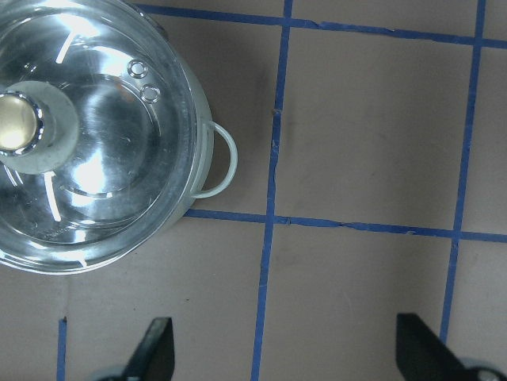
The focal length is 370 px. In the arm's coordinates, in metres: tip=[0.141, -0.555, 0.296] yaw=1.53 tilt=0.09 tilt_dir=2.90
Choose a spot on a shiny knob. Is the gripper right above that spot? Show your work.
Shiny knob: at (18, 115)
Going straight down, the gripper lands at: (262, 235)
Gap right in the picture ≈ -0.171 m
Gap up in the picture ≈ 0.112 m
Picture right, in the arm's axes = (cos(yaw), sin(yaw)) = (cos(1.53), sin(1.53)) = (0.041, 0.999)
Picture up, in the arm's axes = (-sin(yaw), cos(yaw)) = (-0.999, 0.041)
Move = gap right × picture right + gap up × picture up = -0.171 × (0.041, 0.999) + 0.112 × (-0.999, 0.041) = (-0.119, -0.166) m
Goal = tip + move = (0.141, -0.555) + (-0.119, -0.166) = (0.022, -0.721) m
Length of the move = √((-0.119)² + (-0.166)²) = 0.204 m
Lined up (within 0.02 m)? 0.204 ≥ 0.02, so no
